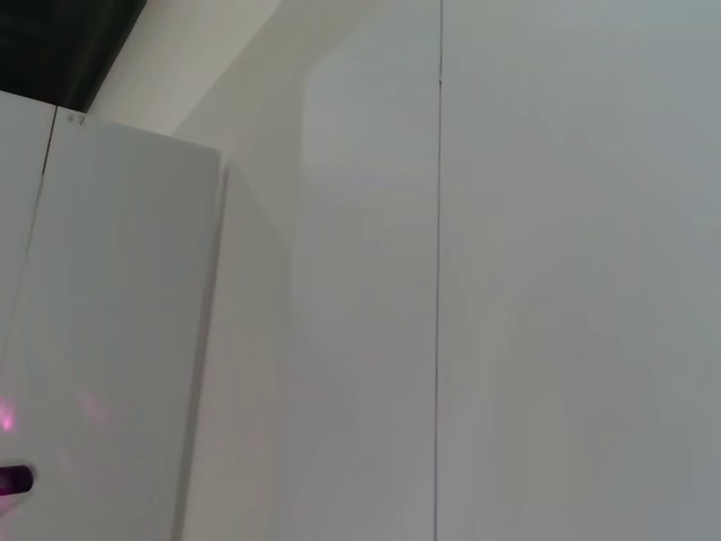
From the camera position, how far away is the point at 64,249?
1385mm

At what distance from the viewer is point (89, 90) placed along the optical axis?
11.378 feet

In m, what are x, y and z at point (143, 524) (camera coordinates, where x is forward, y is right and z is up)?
(1.305, -0.426, -0.478)

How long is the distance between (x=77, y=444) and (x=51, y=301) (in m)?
0.282

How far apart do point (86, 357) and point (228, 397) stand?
0.305 metres

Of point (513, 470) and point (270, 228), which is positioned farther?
point (270, 228)

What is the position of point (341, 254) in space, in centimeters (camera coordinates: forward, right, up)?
(100.2, -3.9, 2.7)

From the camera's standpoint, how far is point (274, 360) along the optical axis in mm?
1131

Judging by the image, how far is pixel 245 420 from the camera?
3.885ft

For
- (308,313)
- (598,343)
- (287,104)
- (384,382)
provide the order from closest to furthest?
(598,343), (384,382), (308,313), (287,104)

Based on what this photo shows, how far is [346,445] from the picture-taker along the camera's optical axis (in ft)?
2.926

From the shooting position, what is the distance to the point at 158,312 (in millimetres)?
1432

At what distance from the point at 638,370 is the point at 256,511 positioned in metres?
0.712

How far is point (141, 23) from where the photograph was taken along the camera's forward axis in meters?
2.778

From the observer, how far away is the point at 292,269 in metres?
1.134

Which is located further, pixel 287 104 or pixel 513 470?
pixel 287 104

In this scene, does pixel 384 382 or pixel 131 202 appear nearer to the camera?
pixel 384 382

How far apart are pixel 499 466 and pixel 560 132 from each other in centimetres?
33.4

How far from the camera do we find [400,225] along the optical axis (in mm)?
888

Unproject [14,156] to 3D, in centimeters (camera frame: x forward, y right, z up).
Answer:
(139.5, -71.7, 23.6)

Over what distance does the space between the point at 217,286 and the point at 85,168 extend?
1.225 feet

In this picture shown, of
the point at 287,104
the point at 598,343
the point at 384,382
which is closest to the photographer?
the point at 598,343

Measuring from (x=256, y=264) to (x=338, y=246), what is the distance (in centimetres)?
32.1
